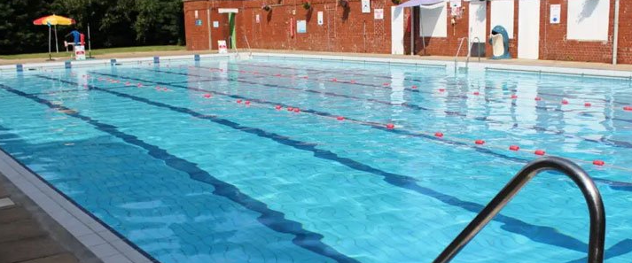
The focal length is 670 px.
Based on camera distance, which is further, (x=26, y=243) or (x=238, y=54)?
(x=238, y=54)

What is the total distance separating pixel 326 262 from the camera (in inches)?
196

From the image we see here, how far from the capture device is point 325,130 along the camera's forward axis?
33.7ft

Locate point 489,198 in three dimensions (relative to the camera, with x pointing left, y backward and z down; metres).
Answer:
(-1.67, -6.42, 0.65)

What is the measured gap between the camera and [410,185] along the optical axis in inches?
273

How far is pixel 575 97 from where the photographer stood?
13017mm

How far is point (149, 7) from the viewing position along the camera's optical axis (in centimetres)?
3750

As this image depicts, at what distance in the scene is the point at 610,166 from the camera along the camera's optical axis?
748 centimetres

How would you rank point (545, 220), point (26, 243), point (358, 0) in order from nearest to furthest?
1. point (26, 243)
2. point (545, 220)
3. point (358, 0)

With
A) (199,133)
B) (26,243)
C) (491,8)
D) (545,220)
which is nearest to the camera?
(26,243)

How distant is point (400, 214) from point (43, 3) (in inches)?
1288

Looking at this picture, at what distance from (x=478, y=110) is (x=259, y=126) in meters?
3.87

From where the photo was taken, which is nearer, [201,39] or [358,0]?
[358,0]

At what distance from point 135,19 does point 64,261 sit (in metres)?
36.4

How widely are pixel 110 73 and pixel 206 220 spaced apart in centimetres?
1641

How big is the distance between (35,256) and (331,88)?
39.0 feet

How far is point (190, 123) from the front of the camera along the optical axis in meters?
11.3

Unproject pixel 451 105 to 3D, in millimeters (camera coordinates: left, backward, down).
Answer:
(-2513, -12399, -477)

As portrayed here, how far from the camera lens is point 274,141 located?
31.4 feet

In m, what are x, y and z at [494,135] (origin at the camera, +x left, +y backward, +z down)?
(-2.53, -9.45, 0.05)

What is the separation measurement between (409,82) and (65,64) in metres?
13.4

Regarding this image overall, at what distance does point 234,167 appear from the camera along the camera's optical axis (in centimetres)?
802

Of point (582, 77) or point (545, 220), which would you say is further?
point (582, 77)
